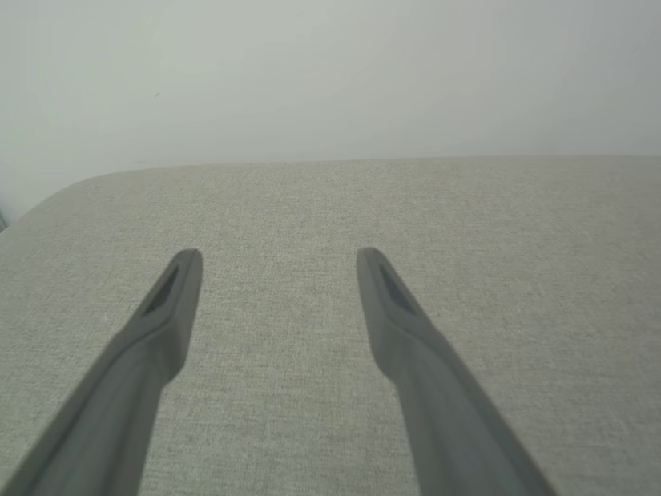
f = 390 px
distance camera to the pale wall seen at (303, 62) (centimetres):
53.4
depth at the spot at (386, 340) (centimetres):
8.3
deeper of the spot at (479, 153) and the spot at (308, 261):
spot at (479, 153)
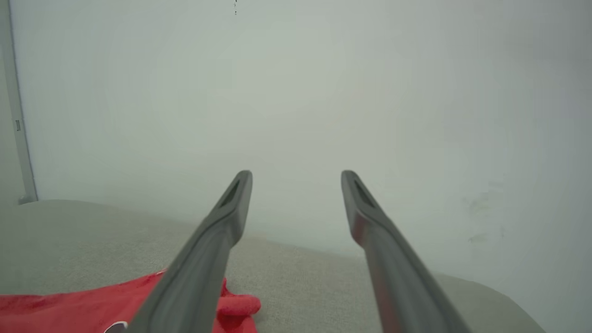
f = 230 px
distance camera to the garment seen at (69, 307) (centimetres):
23.2
depth at the spot at (182, 66) (centimetres):
60.1
deeper of the spot at (177, 35) and the spot at (367, 206):
spot at (177, 35)
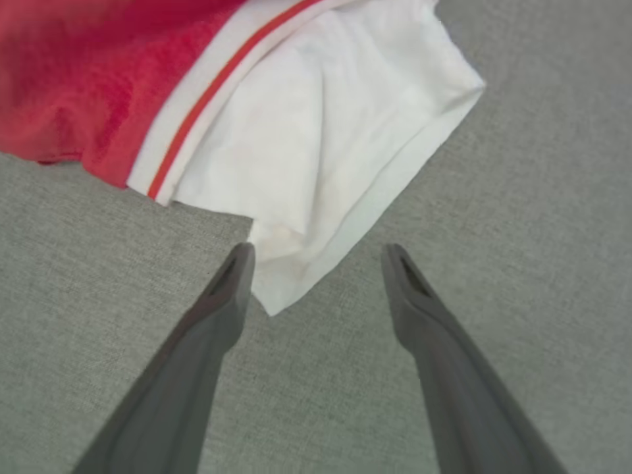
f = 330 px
distance camera to the garment seen at (262, 132) (centimetres):
12.7
depth at the spot at (226, 236) (centimetres):
13.2
deeper of the spot at (83, 274) and the spot at (548, 336):
spot at (548, 336)
